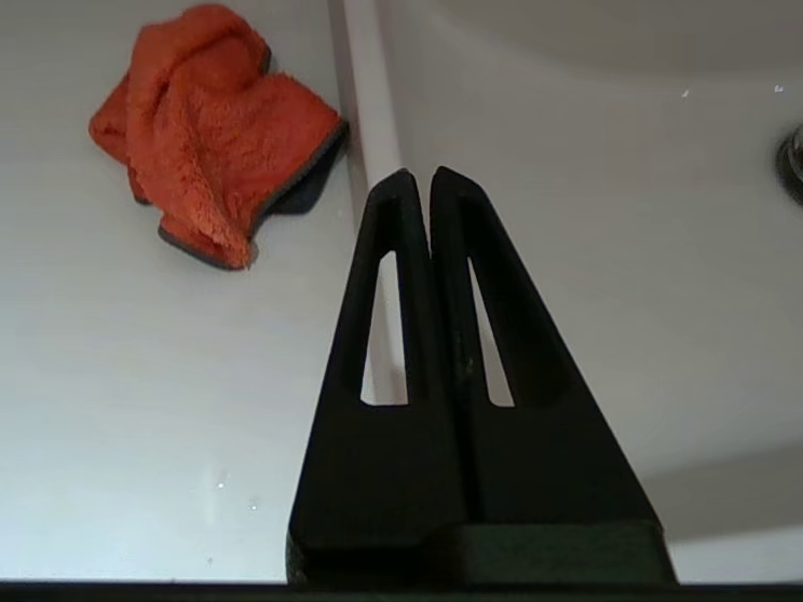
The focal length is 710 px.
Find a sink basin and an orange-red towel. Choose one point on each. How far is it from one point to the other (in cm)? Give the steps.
Sink basin: pixel (616, 38), depth ≈ 45.1 cm
Orange-red towel: pixel (223, 135), depth ≈ 32.8 cm
Gap in the image plane ≈ 24.0 cm
Depth gap = 45.1 − 32.8 = 12.3 cm
Total distance = √(gap in the image plane² + depth gap²) = √(24.0² + 12.3²) = 27.0 cm
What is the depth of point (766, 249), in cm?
41.2
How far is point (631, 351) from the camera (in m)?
0.374
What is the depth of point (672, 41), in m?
0.454
